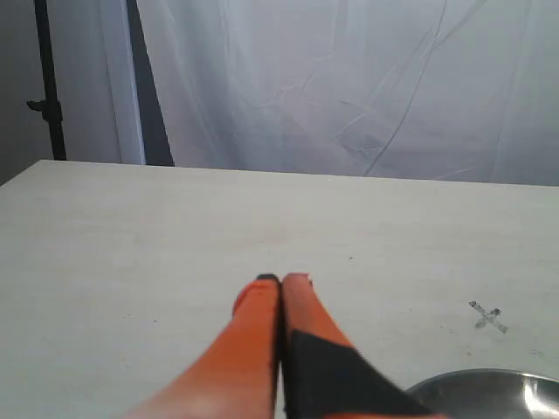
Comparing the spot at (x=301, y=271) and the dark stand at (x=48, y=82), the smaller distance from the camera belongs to the spot at (x=301, y=271).
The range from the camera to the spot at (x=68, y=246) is 493 mm.
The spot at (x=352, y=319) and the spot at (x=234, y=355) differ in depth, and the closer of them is the spot at (x=234, y=355).
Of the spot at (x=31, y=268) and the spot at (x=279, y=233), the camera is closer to the spot at (x=31, y=268).
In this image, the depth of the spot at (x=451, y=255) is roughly 502 mm.
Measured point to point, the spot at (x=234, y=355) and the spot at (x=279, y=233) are 457 mm apart.
